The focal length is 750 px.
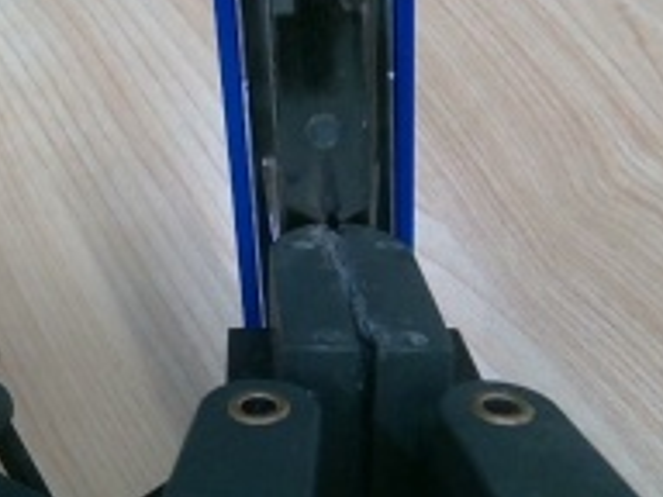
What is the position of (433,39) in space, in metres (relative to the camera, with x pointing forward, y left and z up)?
(0.232, -0.031, 0.064)

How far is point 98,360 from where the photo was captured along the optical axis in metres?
0.178

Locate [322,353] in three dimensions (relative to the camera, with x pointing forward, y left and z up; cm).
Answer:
(7.7, 0.1, -1.1)

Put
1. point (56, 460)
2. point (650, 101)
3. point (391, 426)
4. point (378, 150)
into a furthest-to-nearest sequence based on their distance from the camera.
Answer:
point (650, 101), point (56, 460), point (378, 150), point (391, 426)

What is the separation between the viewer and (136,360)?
17.8 cm

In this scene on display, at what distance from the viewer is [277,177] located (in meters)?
0.109

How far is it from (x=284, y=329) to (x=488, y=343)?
0.112 meters

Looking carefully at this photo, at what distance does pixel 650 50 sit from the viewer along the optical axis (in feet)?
0.758

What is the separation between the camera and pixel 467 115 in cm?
21.7

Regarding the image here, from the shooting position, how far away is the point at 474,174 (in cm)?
20.7

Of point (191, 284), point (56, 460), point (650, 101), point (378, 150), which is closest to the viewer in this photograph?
point (378, 150)

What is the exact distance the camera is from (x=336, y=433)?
0.079 metres

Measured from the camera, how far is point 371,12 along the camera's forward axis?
0.098 meters

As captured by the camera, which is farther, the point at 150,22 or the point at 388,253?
the point at 150,22

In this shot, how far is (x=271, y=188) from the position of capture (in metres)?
0.110

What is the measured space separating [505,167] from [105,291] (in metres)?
0.112

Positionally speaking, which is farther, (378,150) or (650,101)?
(650,101)

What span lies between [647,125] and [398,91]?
0.451 ft

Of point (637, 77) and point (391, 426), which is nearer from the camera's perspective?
point (391, 426)

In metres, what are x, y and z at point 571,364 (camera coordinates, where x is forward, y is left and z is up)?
(0.180, -0.056, -0.027)

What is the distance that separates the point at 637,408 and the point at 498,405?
0.116 m

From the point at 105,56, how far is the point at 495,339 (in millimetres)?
143

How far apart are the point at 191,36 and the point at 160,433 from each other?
0.410ft
